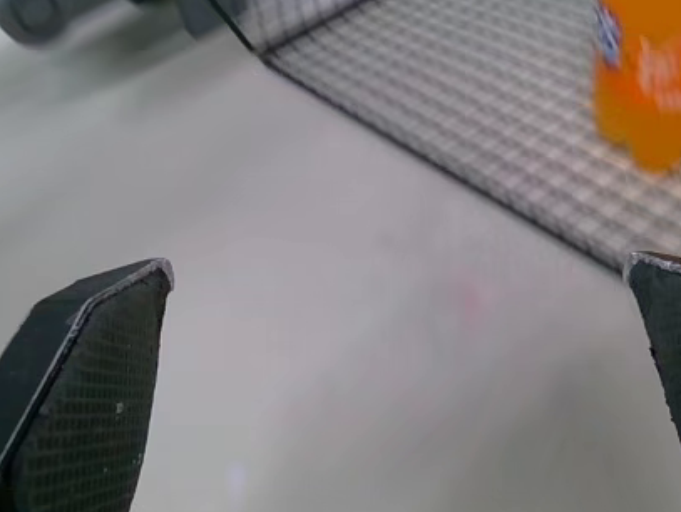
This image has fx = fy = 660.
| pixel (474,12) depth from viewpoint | 368 mm. |
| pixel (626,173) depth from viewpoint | 251 mm. |
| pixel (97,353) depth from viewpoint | 74 mm. |
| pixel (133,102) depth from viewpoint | 375 mm. |
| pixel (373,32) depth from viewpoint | 376 mm. |
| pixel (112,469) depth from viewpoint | 76 mm. |
